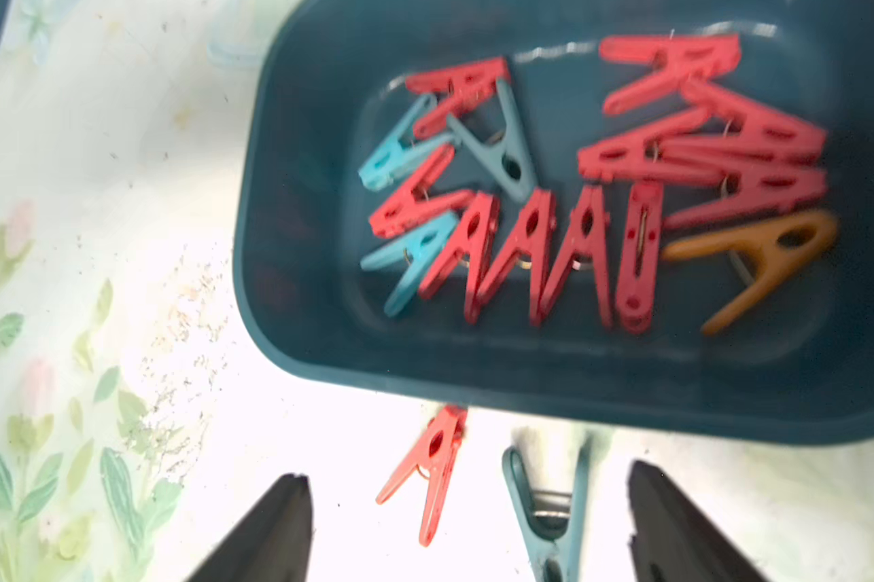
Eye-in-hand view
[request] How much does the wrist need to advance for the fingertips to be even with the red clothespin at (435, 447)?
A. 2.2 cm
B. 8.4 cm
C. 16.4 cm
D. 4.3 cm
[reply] B
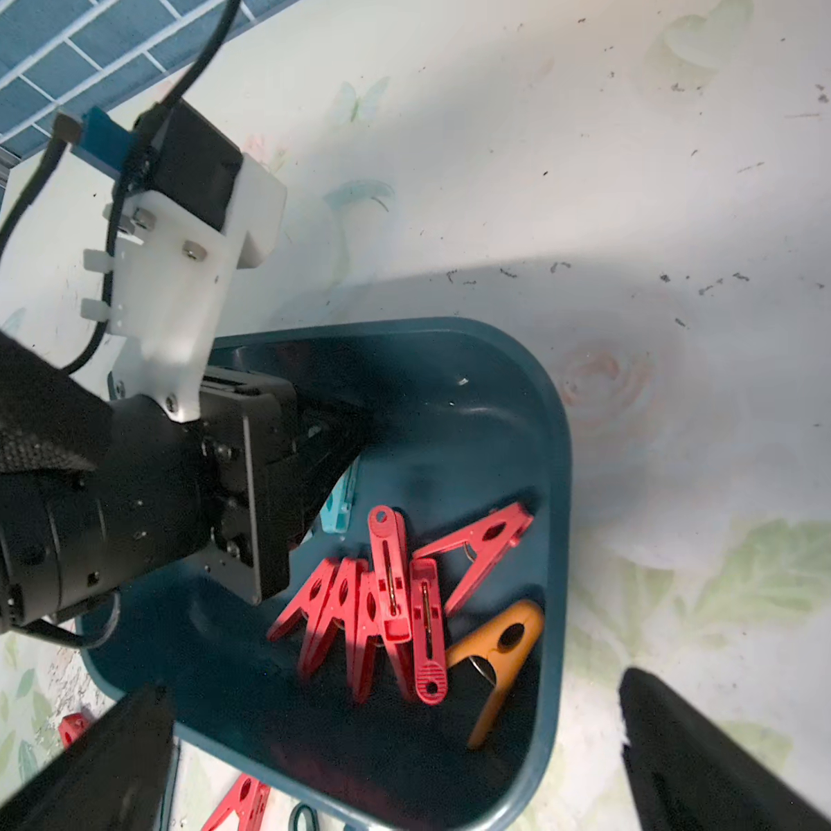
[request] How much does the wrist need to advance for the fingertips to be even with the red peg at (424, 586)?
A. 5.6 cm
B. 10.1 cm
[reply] B
